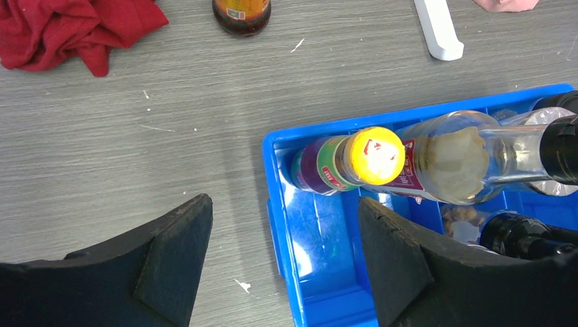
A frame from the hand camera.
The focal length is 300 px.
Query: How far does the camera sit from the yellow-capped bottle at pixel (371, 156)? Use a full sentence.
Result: Seen from the camera, the yellow-capped bottle at pixel (371, 156) lies at a depth of 16.1 centimetres.
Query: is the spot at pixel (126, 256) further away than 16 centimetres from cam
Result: No
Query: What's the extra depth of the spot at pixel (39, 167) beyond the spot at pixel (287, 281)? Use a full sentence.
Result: The range offset of the spot at pixel (39, 167) beyond the spot at pixel (287, 281) is 4.9 centimetres.
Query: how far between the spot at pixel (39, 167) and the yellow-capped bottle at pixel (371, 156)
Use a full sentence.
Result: Measured in 3D, the distance from the spot at pixel (39, 167) to the yellow-capped bottle at pixel (371, 156) is 34.7 centimetres.
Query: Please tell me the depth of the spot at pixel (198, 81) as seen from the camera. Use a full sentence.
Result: In camera coordinates, the spot at pixel (198, 81) has a depth of 34.1 centimetres.
